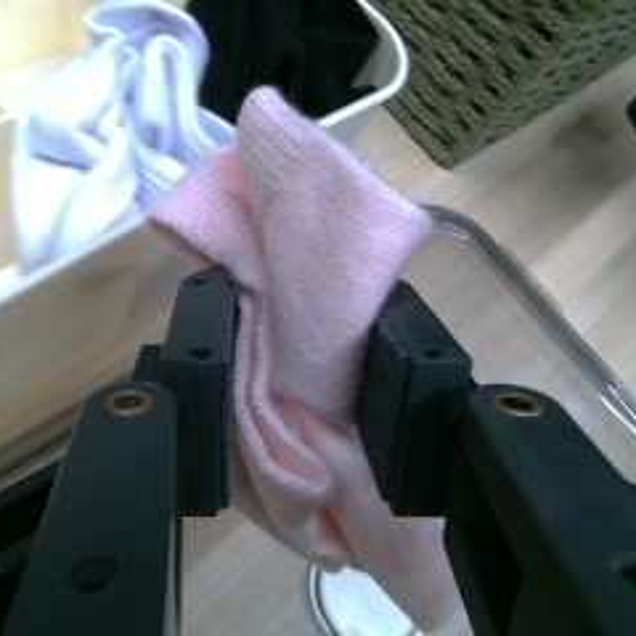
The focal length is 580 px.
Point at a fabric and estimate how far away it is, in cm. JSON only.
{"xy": [112, 133], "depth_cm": 15.9}
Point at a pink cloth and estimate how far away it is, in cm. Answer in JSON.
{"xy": [282, 210], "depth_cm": 9.2}
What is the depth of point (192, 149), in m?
0.161
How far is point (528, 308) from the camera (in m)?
0.261
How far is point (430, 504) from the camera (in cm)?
8.1
